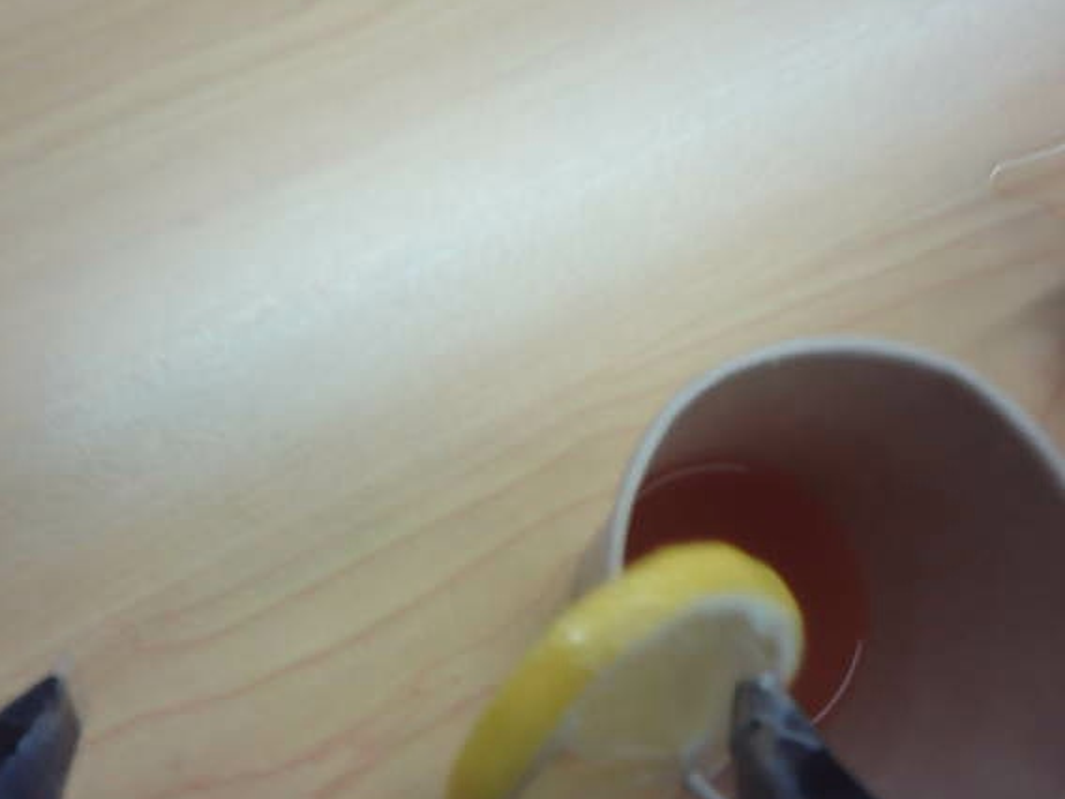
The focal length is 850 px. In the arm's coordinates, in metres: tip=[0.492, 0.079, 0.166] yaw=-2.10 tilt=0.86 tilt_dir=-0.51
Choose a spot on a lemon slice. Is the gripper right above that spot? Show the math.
Lemon slice: pixel (644, 679)
Spot straight below the gripper: (447, 698)
Error right in the picture ≈ 0.028 m
Error up in the picture ≈ 0.004 m
Picture right, in the arm's axes = (cos(yaw), sin(yaw)) = (cos(-2.10), sin(-2.10)) = (-0.505, -0.863)
Picture up, in the arm's axes = (-sin(yaw), cos(yaw)) = (0.863, -0.505)
Move = error right × picture right + error up × picture up = 0.028 × (-0.505, -0.863) + 0.004 × (0.863, -0.505) = (-0.011, -0.026) m
Goal = tip + move = (0.492, 0.079) + (-0.011, -0.026) = (0.481, 0.053) m
Length of the move = √((-0.011)² + (-0.026)²) = 0.028 m
Lined up (within 0.02 m)? 0.028 ≥ 0.02, so no
